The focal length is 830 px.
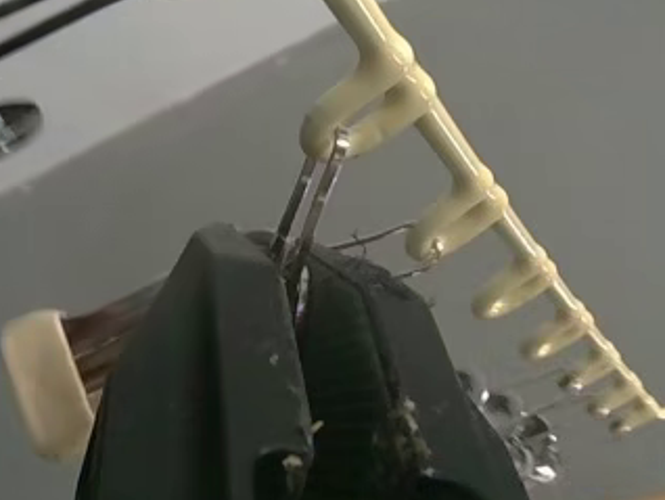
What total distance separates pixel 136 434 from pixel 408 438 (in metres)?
0.022

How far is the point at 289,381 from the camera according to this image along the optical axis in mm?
69

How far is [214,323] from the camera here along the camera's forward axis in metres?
0.072

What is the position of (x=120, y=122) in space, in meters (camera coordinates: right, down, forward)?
(-0.240, -0.144, 0.903)

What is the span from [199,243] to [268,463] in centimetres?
2.8

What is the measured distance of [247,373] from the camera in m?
0.068

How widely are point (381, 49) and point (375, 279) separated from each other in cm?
5.9

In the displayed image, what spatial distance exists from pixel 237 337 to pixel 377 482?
16mm

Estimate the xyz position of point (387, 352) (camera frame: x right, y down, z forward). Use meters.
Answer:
(0.005, 0.009, 0.078)

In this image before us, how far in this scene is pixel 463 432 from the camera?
0.237 ft

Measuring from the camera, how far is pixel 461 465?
69 millimetres

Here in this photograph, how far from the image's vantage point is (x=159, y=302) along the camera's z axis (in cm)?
8.1

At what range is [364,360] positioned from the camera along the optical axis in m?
0.077

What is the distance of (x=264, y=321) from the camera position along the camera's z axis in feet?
0.244

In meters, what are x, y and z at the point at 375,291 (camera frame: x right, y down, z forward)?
(0.004, 0.004, 0.087)

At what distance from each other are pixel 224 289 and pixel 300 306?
1.5cm

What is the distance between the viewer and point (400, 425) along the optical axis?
0.232 feet
